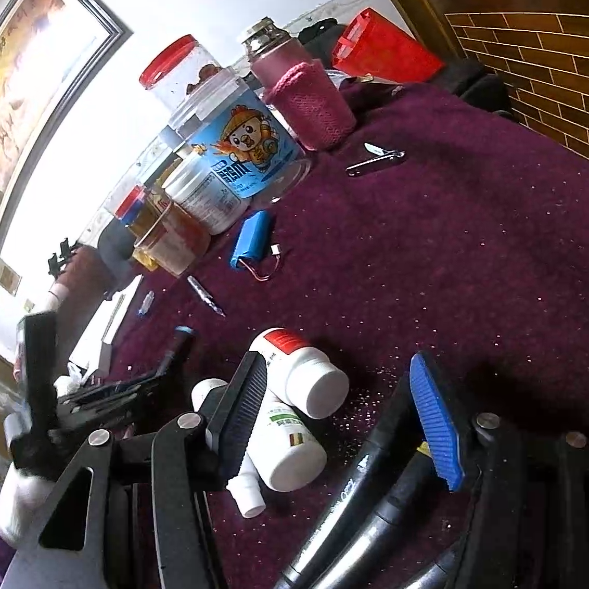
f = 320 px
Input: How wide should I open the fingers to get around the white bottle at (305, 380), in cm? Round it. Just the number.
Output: 3
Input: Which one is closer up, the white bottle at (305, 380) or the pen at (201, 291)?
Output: white bottle
